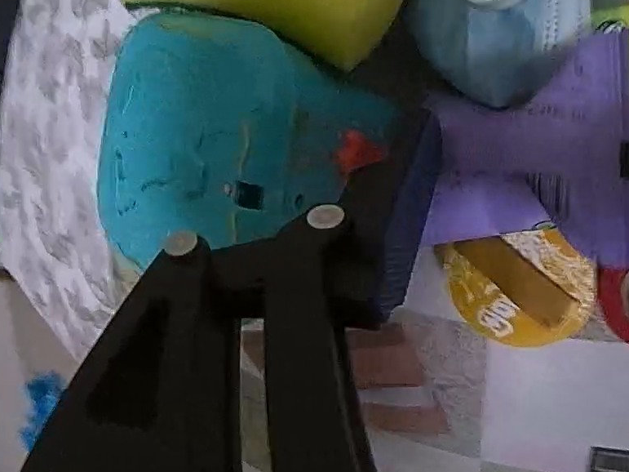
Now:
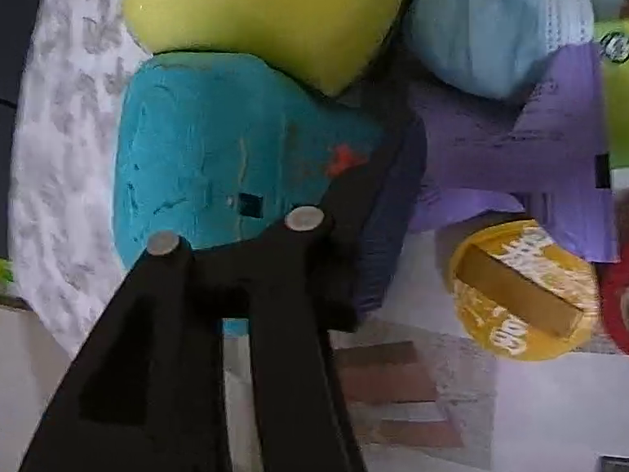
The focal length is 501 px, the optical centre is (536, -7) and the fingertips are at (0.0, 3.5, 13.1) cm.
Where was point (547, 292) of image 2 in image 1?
[544, 277]
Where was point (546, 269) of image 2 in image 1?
[546, 252]
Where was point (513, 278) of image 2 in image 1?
[511, 255]
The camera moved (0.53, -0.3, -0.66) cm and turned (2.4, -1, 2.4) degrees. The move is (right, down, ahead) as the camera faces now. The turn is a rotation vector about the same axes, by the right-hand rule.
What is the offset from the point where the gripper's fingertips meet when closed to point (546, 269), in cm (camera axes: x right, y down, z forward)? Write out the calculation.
Same point in image 1: (546, 252)
Lens distortion: significant, but it mostly cancels in the depth
Without the rotation = (546, 252) rotated by (-2.4, 1, -2.4) degrees = (567, 279)
Disparity in x = 567 - 546 = 21 px
Pixels from centre = 567 - 536 = 31 px
Depth = (focal length * move right - pixels from centre * move ahead) / disparity = (501 * 0.53 - 31 * (-0.66)) / 21 = (265.53 - (-20.46)) / 21 = 285.99 / 21 = 13.6 cm
Right of the camera: about 0.3 cm
Down from the camera: about 8.4 cm
Offset = (right, down, depth) - fingertips = (0.3, 8.4, 13.6) - (0.0, 3.5, 13.1) = (0.3, 4.9, 0.5) cm
Between the fingers? no
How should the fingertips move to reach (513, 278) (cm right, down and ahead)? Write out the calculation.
Same point in image 1: (511, 255)
Lens distortion: too large to triangulate
Estimated depth: about 14.2 cm
Right of the camera: about -0.7 cm
Down from the camera: about 9.1 cm
Offset = (right, down, depth) - fingertips = (-0.7, 9.1, 14.2) - (0.0, 3.5, 13.1) = (-0.7, 5.6, 1.1) cm
Between the fingers? no
